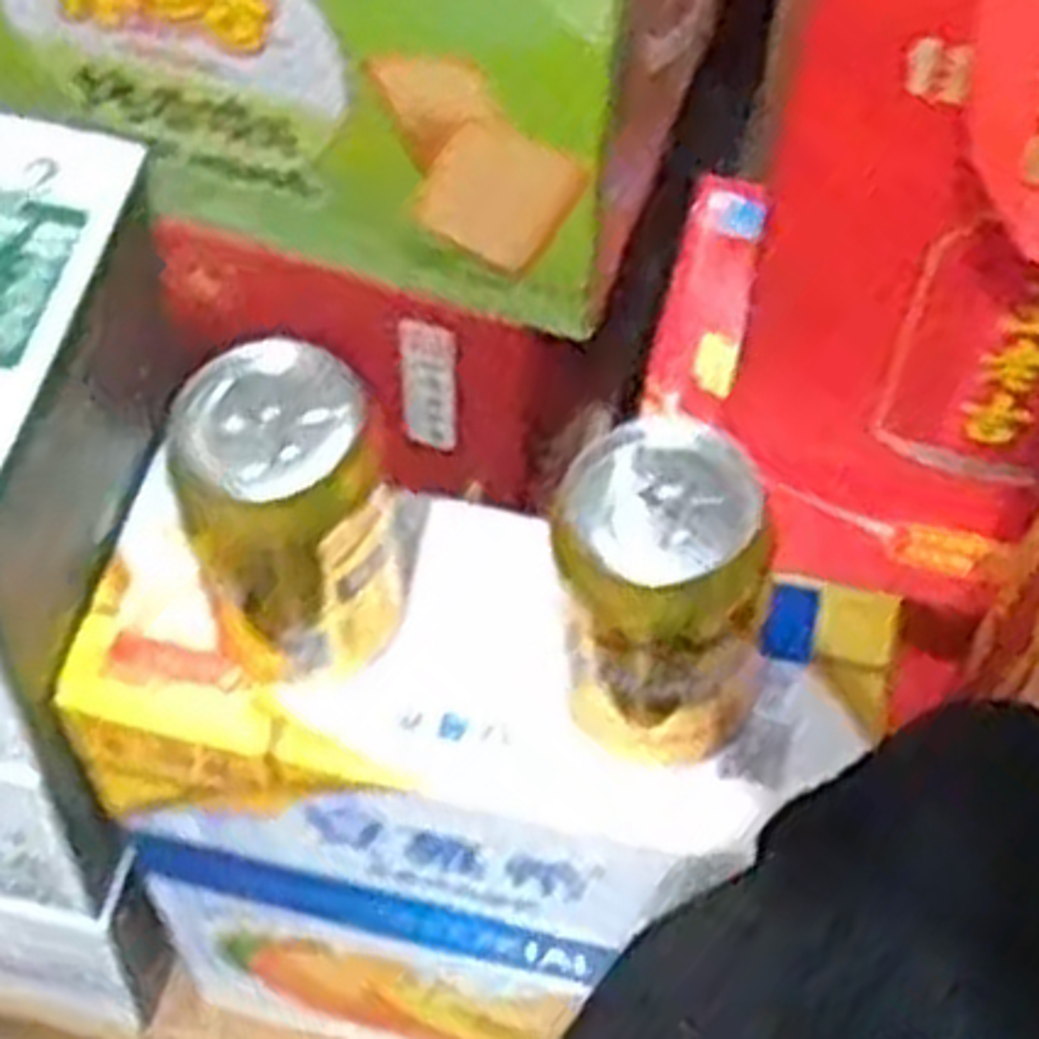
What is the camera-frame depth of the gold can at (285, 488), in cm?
57.5
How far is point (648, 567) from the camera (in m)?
0.524
